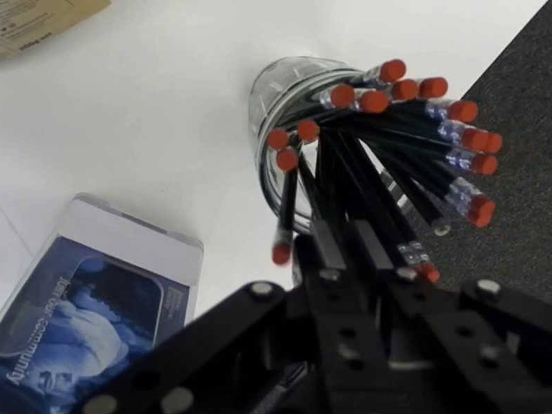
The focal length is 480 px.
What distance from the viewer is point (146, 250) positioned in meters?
0.34

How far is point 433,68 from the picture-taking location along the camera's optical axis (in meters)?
0.35

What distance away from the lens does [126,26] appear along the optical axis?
309mm

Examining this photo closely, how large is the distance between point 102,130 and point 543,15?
1.11 metres

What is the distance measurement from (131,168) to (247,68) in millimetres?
112

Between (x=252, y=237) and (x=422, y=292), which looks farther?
(x=252, y=237)

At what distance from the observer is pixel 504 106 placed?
45.87 inches

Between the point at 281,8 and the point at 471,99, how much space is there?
3.124 ft

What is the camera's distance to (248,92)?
1.105 feet

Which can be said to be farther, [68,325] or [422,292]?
[68,325]

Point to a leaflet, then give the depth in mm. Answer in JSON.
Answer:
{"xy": [79, 343], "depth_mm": 266}

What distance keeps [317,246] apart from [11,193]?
0.29m

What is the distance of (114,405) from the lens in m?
0.08

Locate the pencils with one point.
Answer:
(366, 167)

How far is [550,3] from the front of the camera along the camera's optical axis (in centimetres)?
108.3

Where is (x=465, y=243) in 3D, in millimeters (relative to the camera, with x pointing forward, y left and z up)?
(1306, -500, -96)

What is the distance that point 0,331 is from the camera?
0.803 feet

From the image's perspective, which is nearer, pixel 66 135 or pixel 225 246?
pixel 66 135

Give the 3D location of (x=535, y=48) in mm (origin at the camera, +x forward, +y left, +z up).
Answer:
(1119, -589, 362)
